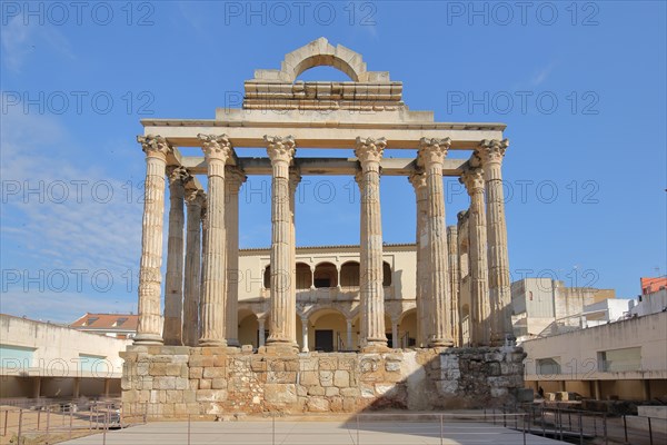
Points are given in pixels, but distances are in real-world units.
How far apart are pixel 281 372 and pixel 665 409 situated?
37.7 ft

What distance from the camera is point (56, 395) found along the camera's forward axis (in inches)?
1513

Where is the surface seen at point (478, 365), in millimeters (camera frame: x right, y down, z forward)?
(4991, 4915, 22422)

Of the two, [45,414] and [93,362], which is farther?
[93,362]

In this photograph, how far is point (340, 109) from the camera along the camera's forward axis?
2492 centimetres

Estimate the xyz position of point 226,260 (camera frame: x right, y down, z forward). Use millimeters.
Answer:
(-4247, 1518, 25797)

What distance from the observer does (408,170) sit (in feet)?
90.9

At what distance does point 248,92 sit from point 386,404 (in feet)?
40.8

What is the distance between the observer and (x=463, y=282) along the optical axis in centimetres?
3606

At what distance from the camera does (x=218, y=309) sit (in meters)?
23.0

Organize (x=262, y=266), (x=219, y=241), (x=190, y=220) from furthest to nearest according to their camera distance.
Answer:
(x=262, y=266), (x=190, y=220), (x=219, y=241)

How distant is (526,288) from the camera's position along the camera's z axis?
49.4 metres

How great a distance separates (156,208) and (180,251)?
3172mm

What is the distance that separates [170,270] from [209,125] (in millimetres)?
6099

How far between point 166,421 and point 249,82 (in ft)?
40.7

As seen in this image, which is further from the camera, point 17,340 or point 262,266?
point 262,266

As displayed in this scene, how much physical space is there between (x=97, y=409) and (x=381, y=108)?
14470mm

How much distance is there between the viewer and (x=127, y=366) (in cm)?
2180

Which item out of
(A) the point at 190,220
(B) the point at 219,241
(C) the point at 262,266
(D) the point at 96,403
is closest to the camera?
(D) the point at 96,403

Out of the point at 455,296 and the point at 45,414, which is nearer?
the point at 45,414

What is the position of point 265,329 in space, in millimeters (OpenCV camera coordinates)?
(-4439, 6965, 42312)

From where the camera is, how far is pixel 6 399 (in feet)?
105

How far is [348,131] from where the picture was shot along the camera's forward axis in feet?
81.5
